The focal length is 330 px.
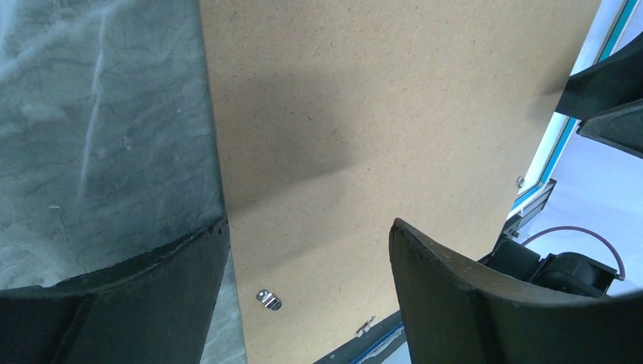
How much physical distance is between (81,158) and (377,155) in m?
0.142

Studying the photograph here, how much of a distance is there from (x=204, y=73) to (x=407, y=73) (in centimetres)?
10.8

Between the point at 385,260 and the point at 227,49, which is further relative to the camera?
the point at 385,260

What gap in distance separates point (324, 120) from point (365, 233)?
0.319ft

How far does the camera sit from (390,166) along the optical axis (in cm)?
20.5

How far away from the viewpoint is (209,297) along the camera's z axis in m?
0.125

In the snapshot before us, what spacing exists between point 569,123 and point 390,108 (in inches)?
18.04

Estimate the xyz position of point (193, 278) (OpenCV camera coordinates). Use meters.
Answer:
(-0.042, 0.032, 0.109)

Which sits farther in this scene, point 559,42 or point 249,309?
point 559,42

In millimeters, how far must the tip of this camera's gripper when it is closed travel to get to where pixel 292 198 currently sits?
24

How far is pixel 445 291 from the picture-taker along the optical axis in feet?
0.267

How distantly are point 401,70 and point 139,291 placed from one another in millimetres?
154

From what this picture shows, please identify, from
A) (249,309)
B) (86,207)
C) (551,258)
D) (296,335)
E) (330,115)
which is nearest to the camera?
(86,207)

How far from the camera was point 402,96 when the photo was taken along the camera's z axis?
0.182m

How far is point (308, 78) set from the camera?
0.143m

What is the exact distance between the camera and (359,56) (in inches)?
6.02

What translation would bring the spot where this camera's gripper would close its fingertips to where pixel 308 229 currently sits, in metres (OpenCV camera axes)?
(-0.001, 0.009, 0.039)

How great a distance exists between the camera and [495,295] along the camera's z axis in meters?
0.064

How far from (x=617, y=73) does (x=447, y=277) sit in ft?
1.029

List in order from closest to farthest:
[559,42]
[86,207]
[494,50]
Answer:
[86,207] < [494,50] < [559,42]

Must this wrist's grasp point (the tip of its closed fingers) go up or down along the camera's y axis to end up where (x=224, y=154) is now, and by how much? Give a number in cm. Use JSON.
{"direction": "up", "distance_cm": 3.0}

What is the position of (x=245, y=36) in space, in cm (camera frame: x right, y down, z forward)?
(-2.8, -5.4, 11.9)

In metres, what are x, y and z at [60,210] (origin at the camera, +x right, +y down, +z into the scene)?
(-0.084, 0.009, 0.105)

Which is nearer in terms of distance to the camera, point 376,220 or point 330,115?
point 330,115

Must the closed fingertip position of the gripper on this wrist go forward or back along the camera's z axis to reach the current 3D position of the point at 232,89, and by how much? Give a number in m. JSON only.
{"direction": "back", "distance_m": 0.024}

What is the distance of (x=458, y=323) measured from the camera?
0.241 ft

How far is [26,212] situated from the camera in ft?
0.325
